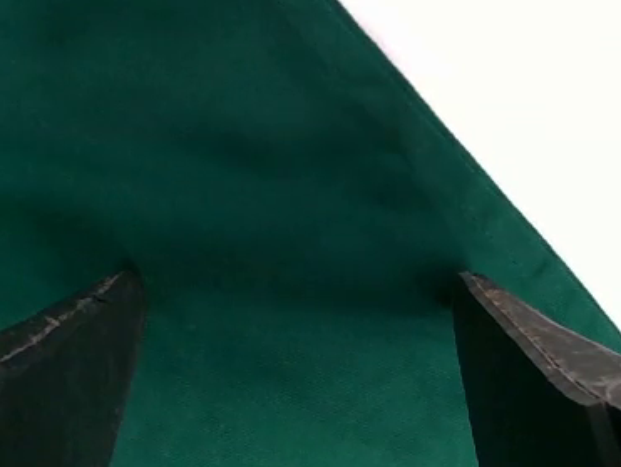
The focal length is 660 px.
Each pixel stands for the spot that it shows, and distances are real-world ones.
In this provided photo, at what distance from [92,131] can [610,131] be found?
11.5cm

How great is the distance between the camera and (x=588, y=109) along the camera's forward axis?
0.147 meters

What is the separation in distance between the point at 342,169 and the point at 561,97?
52 mm

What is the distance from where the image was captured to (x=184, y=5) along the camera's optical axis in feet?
0.430

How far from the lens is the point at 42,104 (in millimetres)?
135

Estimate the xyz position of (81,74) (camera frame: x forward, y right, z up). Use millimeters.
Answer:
(133, -47, 32)

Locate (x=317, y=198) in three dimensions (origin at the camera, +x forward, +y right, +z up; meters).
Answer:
(0.145, 0.002, 0.008)

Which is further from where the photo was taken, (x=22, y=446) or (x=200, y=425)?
(x=200, y=425)

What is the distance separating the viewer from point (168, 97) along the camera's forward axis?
0.135 metres

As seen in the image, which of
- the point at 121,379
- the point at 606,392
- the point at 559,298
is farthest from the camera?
the point at 559,298

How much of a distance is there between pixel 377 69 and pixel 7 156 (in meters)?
0.081

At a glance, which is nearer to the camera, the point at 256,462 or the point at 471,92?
the point at 471,92

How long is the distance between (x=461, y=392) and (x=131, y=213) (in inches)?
3.58

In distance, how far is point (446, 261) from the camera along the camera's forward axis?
0.504ft

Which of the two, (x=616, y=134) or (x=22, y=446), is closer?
(x=22, y=446)

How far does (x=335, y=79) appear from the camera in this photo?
13.7 centimetres

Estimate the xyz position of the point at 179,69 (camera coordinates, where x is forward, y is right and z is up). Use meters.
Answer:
(0.134, -0.027, 0.034)

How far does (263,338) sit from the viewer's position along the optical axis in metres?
0.157

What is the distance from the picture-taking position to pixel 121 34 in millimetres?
131

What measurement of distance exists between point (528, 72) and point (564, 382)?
8.2 centimetres

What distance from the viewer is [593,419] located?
0.242 ft

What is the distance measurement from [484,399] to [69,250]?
3.72 inches

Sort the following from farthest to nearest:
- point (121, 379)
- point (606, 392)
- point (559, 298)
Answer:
point (559, 298) → point (121, 379) → point (606, 392)
